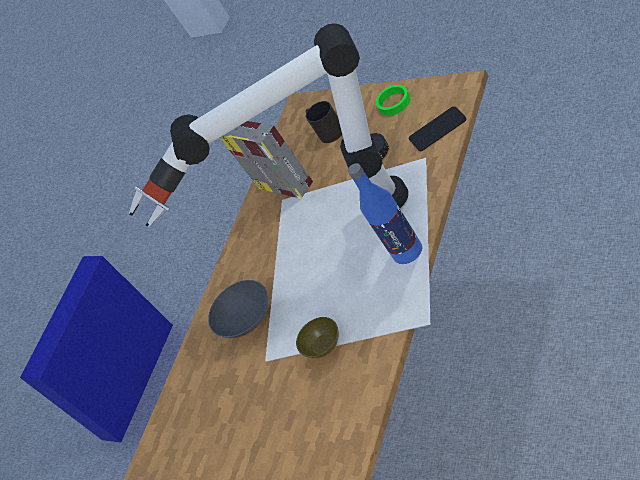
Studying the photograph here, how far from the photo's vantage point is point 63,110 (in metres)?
5.211

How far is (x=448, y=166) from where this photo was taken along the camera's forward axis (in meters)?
2.366

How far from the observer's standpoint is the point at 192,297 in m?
3.827

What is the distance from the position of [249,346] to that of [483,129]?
1714mm

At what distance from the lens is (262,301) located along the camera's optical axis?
2356 millimetres

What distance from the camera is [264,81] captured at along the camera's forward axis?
2.105m

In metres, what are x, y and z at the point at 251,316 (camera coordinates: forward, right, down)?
(2.352, -0.168, 0.187)

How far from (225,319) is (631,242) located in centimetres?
140.9

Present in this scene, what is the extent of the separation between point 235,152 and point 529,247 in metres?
1.188

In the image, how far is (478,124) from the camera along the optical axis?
12.108ft

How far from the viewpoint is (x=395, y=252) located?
86.71 inches

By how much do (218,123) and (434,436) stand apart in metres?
1.307

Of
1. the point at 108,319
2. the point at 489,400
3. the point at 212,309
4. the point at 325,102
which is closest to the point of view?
the point at 212,309

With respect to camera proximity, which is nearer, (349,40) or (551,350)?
(349,40)

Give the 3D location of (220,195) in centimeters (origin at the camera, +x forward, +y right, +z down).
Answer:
(414.3, -42.9, -19.2)

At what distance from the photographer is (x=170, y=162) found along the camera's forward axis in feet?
7.203

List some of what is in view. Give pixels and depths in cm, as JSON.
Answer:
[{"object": "mug", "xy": [324, 121], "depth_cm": 257.0}, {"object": "phone", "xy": [437, 128], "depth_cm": 245.4}]

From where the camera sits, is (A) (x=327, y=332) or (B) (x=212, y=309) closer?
(A) (x=327, y=332)
